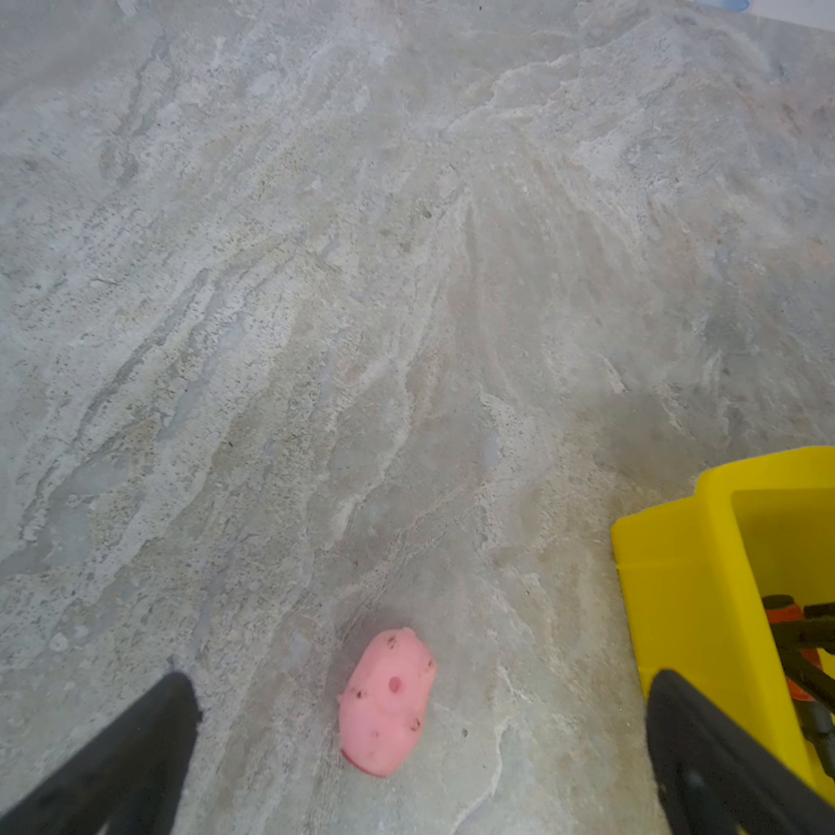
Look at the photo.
Input: In a vertically flipped version of this photo, is the yellow bin at (824, 523) on the left or right?
[A] right
[B] left
Output: [A]
Input: If you stood opposite the camera facing the lens, which side is the yellow bin at (824, 523) on, left or right?
[A] left
[B] right
Output: [A]
